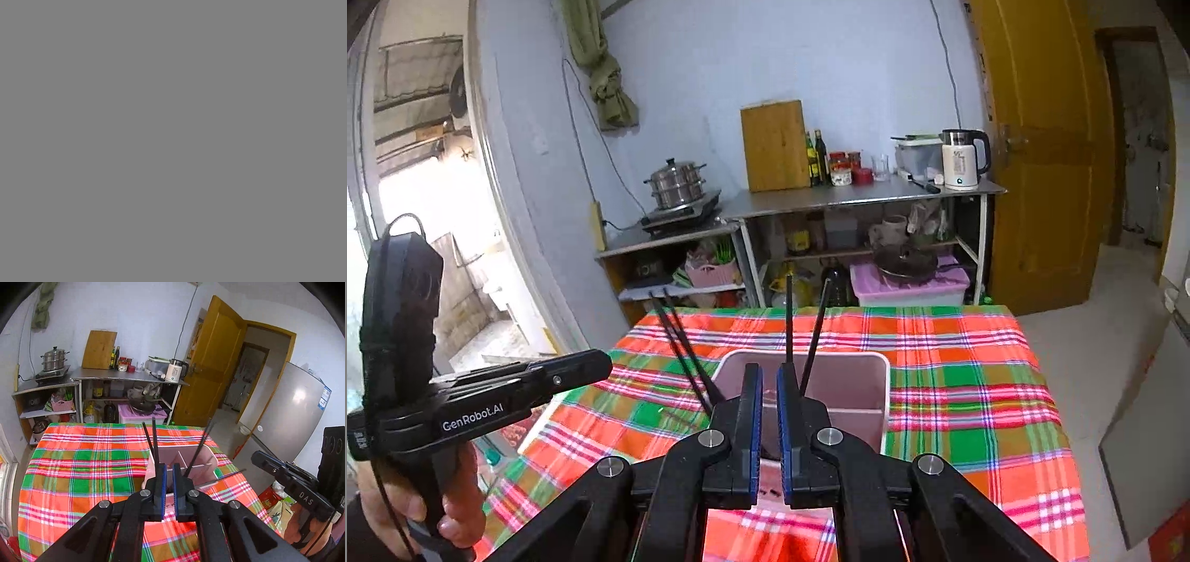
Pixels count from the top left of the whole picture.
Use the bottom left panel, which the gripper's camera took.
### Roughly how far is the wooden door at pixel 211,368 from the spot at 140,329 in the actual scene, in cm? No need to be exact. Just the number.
101

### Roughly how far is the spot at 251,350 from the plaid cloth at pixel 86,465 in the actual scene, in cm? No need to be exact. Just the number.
382

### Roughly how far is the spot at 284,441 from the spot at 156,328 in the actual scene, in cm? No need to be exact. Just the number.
176

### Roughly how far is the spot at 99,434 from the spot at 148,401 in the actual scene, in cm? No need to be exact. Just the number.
104

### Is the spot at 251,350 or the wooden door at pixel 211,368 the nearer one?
wooden door at pixel 211,368

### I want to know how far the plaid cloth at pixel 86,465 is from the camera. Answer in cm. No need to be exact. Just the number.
31

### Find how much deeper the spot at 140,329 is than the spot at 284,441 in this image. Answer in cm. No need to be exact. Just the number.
35

